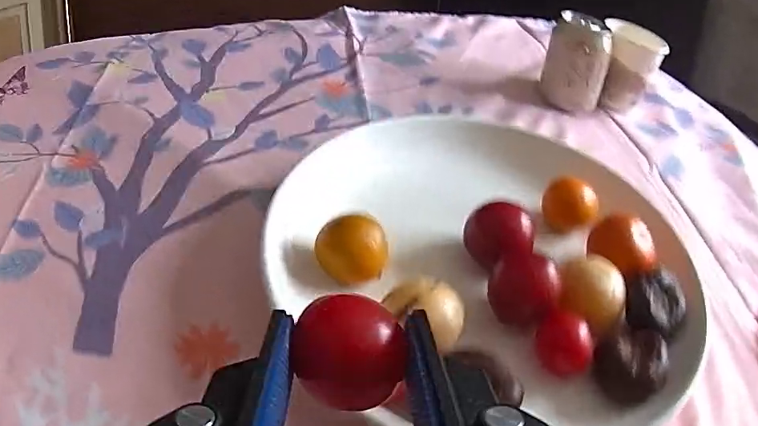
Which way in the image, up or down, should the robot move the red tomato at column 346, row 343 to put it at the white plate at column 426, row 170? Up.
Starting at the red tomato at column 346, row 343 in the picture, would you move down or up to reach the yellow fruit at column 351, row 246? Up.
Using the yellow fruit at column 351, row 246 as the origin, is the dark wrinkled fruit at column 631, row 362 up or down along the image's vertical axis? Down.
Is the dark wrinkled fruit at column 631, row 362 on the right-hand or left-hand side of the white plate at column 426, row 170 in this picture? Right.
